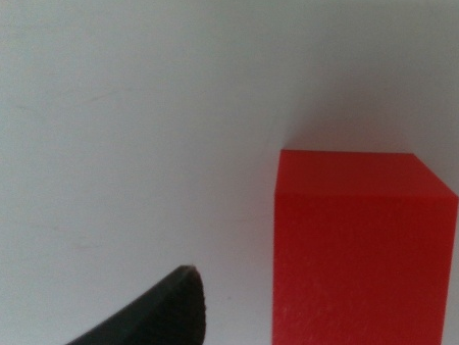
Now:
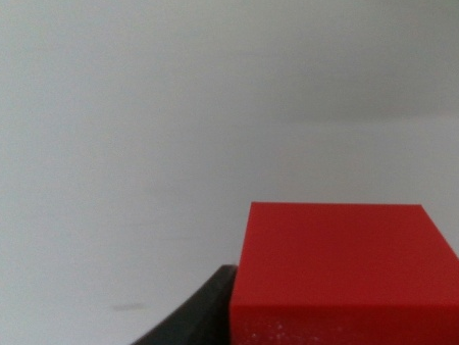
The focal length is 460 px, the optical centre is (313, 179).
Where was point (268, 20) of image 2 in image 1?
out of view
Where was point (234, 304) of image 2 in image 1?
on the gripper
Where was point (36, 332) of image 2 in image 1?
out of view
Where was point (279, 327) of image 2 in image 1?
moved
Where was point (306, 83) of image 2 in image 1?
out of view
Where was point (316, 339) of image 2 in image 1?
moved
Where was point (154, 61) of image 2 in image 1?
out of view
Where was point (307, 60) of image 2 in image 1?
out of view
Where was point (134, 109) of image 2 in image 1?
out of view
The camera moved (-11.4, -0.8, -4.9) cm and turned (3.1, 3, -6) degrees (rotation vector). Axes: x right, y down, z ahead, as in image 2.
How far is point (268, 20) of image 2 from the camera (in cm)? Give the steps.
In image 1: out of view, so can't triangulate
Depth by eye ≈ 18.8 cm
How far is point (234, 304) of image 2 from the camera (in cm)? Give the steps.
In image 1: it moves with the camera, so can't triangulate
Depth by eye ≈ 8.6 cm
